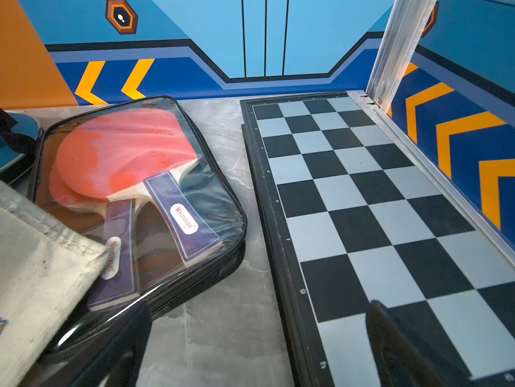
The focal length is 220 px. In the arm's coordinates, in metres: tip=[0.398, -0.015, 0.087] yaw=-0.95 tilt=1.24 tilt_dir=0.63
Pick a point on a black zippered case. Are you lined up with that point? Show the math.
Black zippered case: pixel (173, 273)
Going straight down, the gripper lands at: (260, 352)
Offset right in the picture ≈ -0.067 m
Offset up in the picture ≈ 0.042 m
Picture right, in the arm's axes = (cos(yaw), sin(yaw)) = (cos(-0.95), sin(-0.95)) = (0.582, -0.813)
Picture up, in the arm's axes = (-sin(yaw), cos(yaw)) = (0.813, 0.582)
Move = offset right × picture right + offset up × picture up = -0.067 × (0.582, -0.813) + 0.042 × (0.813, 0.582) = (-0.005, 0.079) m
Goal = tip + move = (0.398, -0.015) + (-0.005, 0.079) = (0.393, 0.064) m
Distance to move = √((-0.005)² + 0.079²) = 0.079 m
Lined up (within 0.02 m)? 0.079 ≥ 0.02, so no
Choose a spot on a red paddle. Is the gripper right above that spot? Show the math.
Red paddle: pixel (128, 155)
Going straight down, the gripper lands at: (260, 352)
Offset right in the picture ≈ -0.154 m
Offset up in the picture ≈ 0.169 m
Picture right, in the arm's axes = (cos(yaw), sin(yaw)) = (cos(-0.95), sin(-0.95)) = (0.582, -0.813)
Picture up, in the arm's axes = (-sin(yaw), cos(yaw)) = (0.813, 0.582)
Move = offset right × picture right + offset up × picture up = -0.154 × (0.582, -0.813) + 0.169 × (0.813, 0.582) = (0.048, 0.224) m
Goal = tip + move = (0.398, -0.015) + (0.048, 0.224) = (0.446, 0.209) m
Distance to move = √(0.048² + 0.224²) = 0.229 m
Lined up (within 0.02 m)? 0.229 ≥ 0.02, so no
